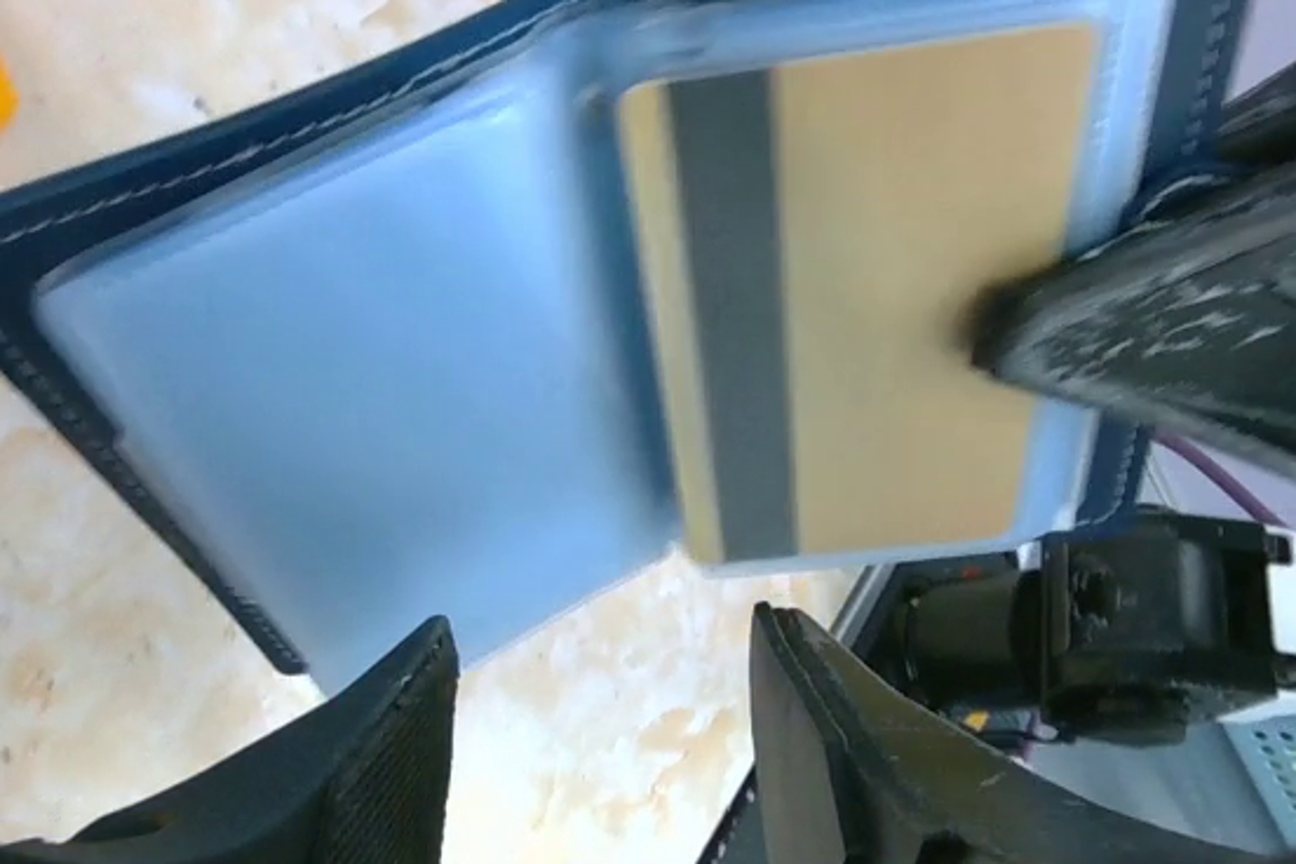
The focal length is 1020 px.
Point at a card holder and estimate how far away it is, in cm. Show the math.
Position in the image: (320, 308)
Endpoints: (48, 416), (1142, 179)
Apparent size = sqrt((1142 - 48)^2 + (416 - 179)^2) = 1119 px
True size: about 14.0 cm
Depth = focal length * true size / apparent size = 1020 * 14.0 / 1119 = 12.8 cm
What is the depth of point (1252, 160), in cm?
13.4
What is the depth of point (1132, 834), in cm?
6.4
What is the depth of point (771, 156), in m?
0.12
